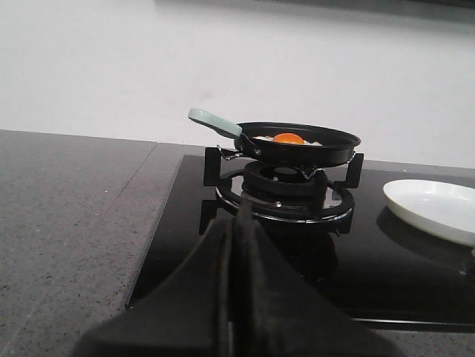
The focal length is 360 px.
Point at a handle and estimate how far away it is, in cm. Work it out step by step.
Location: (225, 128)
Endpoints: (188, 112), (240, 134)
Span in pixels = sqrt((240 - 188)^2 + (134 - 112)^2) = 56 px
Actual span ≈ 6.1 cm
Depth = focal length * actual span / span in pixels = 360 * 6.1 / 56 = 39.2 cm
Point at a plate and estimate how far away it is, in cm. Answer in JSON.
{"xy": [439, 208], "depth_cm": 49.3}
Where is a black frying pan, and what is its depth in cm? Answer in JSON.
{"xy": [335, 152], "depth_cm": 40.1}
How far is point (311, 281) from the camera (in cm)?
30.2
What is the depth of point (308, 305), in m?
0.064
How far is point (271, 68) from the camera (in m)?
0.701
